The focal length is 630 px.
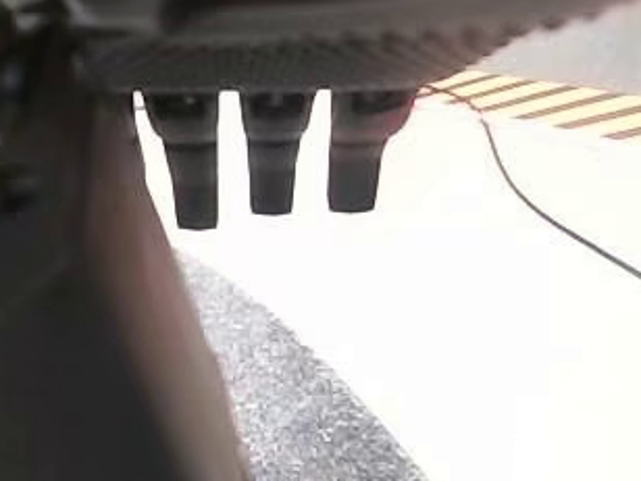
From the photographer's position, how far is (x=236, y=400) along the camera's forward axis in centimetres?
51.7

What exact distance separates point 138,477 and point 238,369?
485mm

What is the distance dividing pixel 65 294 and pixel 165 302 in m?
0.015

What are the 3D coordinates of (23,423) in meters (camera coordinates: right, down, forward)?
(-0.031, 0.019, 0.062)

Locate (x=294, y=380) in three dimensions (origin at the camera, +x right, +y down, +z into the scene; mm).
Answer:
(-23, 115, 516)

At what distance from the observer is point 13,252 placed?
2.22 inches

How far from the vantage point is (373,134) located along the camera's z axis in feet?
0.398

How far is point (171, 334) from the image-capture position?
0.241 ft

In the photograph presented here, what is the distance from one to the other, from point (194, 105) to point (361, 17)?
0.062 metres

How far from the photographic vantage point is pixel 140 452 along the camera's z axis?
0.233 ft

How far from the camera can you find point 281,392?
0.510 m

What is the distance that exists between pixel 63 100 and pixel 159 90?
1.4 centimetres

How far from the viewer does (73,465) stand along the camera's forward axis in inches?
2.62

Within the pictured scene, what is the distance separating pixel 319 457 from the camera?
17.69 inches

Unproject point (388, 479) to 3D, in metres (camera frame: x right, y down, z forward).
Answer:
(0.043, 0.157, 0.418)

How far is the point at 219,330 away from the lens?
1.972ft
